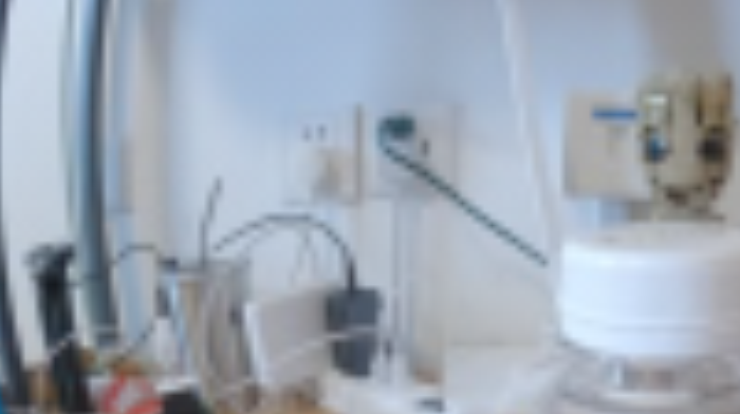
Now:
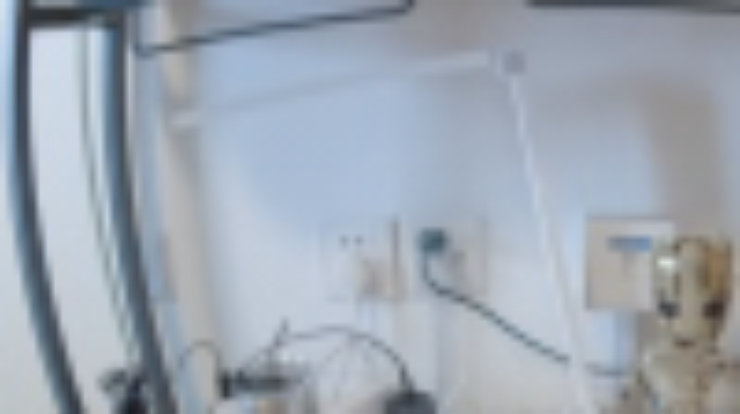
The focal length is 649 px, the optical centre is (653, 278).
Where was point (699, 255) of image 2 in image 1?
[691, 80]
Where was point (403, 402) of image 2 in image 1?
[345, 298]
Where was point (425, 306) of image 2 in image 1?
[385, 204]
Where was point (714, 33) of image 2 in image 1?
out of view
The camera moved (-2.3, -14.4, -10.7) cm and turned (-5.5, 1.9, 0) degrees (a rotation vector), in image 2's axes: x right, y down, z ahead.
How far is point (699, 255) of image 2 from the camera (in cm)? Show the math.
Same point in image 1: (691, 80)
Lens distortion: small
With the camera's turn undone = (691, 80) rotated by (5.5, -1.9, 0) degrees = (670, 10)
Disparity in y = 10 - 255 = -245 px
Pixels from centre = 10 - 278 = -268 px
Depth = (focal length * move down - pixels from centre * move ahead) / disparity = (649 * (-14.4) - (-268) * (-10.7)) / (-245) = (-9345.6 - 2867.6) / (-245) = -12213.2 / (-245) = 49.8 cm
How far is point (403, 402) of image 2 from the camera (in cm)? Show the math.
Same point in image 1: (345, 298)
Lens distortion: too large to triangulate
Depth ≈ 55.3 cm
